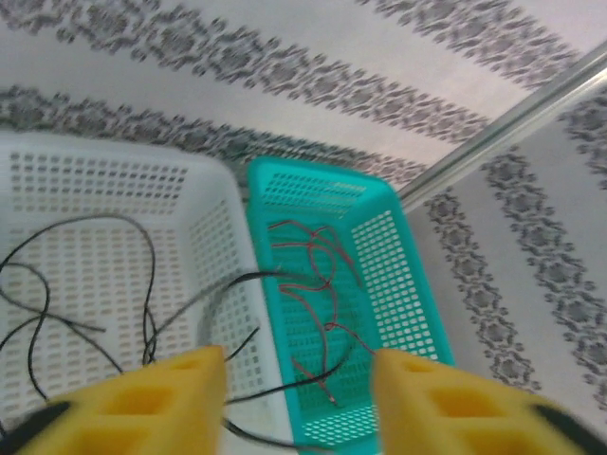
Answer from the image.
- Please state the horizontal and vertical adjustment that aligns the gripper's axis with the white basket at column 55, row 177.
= 24.4 centimeters left and 4.2 centimeters down
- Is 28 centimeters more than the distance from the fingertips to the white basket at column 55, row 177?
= no
